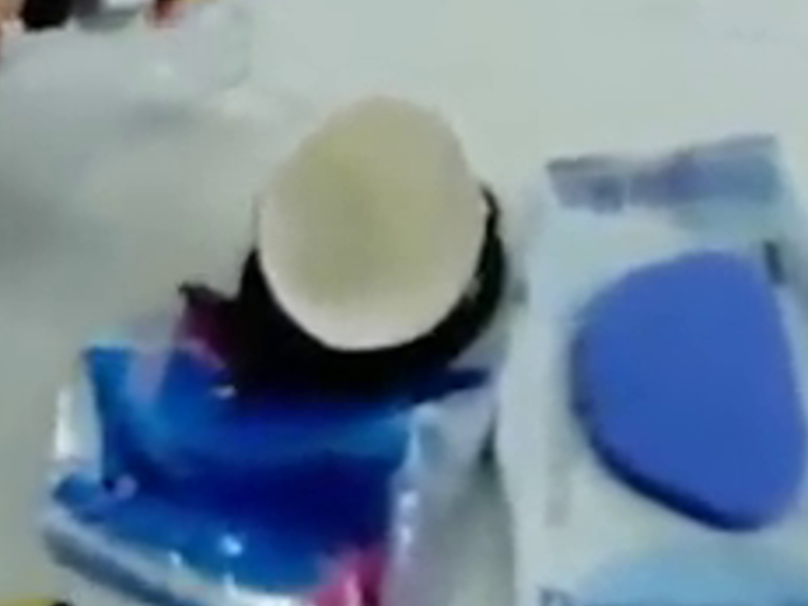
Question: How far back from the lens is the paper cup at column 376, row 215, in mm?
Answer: Approximately 223mm.

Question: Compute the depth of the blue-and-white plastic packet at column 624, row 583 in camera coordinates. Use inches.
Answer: Approximately 6.9in.

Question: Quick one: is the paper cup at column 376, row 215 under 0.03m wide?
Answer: No.

